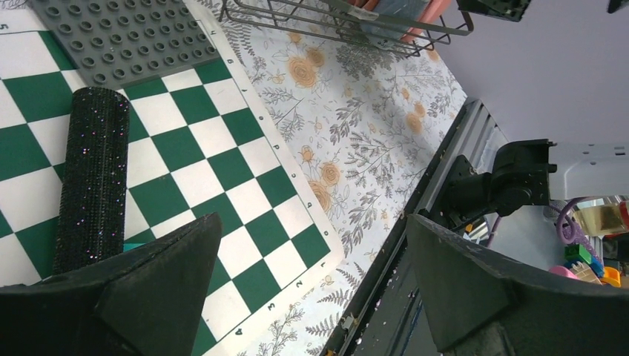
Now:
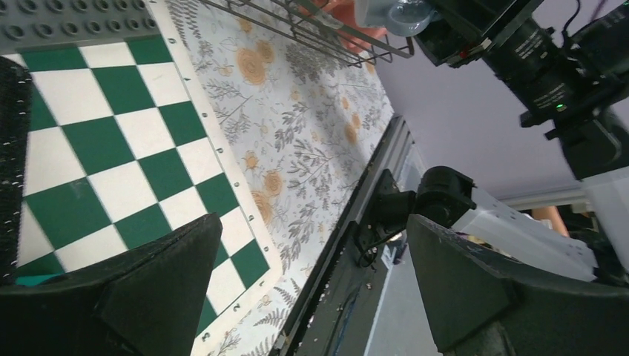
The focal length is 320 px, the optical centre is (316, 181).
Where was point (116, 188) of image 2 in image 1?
[192, 181]
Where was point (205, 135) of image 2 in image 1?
[263, 134]
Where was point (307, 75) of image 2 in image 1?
[360, 72]
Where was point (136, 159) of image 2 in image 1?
[205, 158]
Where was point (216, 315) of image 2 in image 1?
[280, 289]
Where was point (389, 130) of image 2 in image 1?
[464, 116]
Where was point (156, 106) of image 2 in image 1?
[220, 115]
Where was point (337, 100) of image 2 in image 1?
[395, 92]
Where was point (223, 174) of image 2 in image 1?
[281, 167]
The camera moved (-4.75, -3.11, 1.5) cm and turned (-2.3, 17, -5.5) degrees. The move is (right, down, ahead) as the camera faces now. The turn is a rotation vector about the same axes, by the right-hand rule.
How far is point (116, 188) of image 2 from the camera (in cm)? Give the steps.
In image 1: (192, 181)
Lens distortion: small
Corrected for the turn = (192, 181) rotated by (2.3, -17, 5.5) degrees = (66, 148)
Disparity in x = 66 - 116 = -50 px
Pixels from centre = 66 - 316 = -250 px
Depth = (focal length * move right - pixels from centre * move ahead) / disparity = (320 * (-4.75) - (-250) * 1.5) / (-50) = (-1520 - (-375)) / (-50) = -1145 / (-50) = 22.9 cm
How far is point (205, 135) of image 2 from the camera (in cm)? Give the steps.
In image 1: (263, 134)
Lens distortion: small
Corrected for the turn = (263, 134) rotated by (2.3, -17, 5.5) degrees = (163, 105)
Disparity in x = 163 - 205 = -42 px
Pixels from centre = 163 - 316 = -153 px
Depth = (focal length * move right - pixels from centre * move ahead) / disparity = (320 * (-4.75) - (-153) * 1.5) / (-42) = (-1520 - (-229.5)) / (-42) = -1290.5 / (-42) = 30.7 cm
